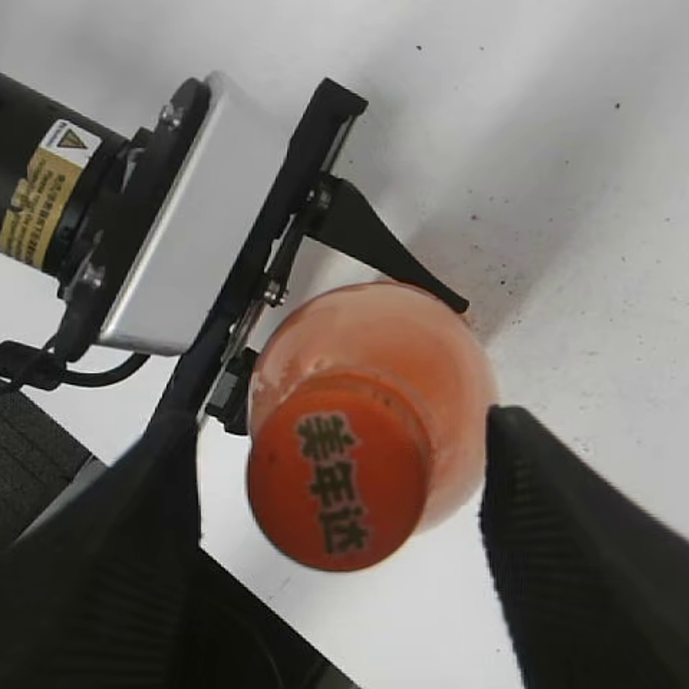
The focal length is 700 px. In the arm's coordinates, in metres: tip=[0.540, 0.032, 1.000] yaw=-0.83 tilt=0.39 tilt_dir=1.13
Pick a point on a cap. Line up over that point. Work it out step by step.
Cap: pixel (339, 475)
Going straight down, the gripper lands at: (342, 466)
Offset right in the image ≈ 0.001 m
Offset up in the image ≈ 0.002 m
Image right, in the arm's axes = (cos(yaw), sin(yaw)) = (cos(-0.83), sin(-0.83)) = (0.675, -0.738)
Image up, in the arm's axes = (-sin(yaw), cos(yaw)) = (0.738, 0.675)
Move = offset right * image right + offset up * image up = 0.001 * (0.675, -0.738) + 0.002 * (0.738, 0.675) = (0.002, 0.001) m
Target = tip + move = (0.540, 0.032) + (0.002, 0.001) = (0.542, 0.033) m
Length of the move = sqrt(0.002^2 + 0.001^2) = 0.002 m
Already lined up (within 0.02 m)? 0.002 < 0.02, so yes
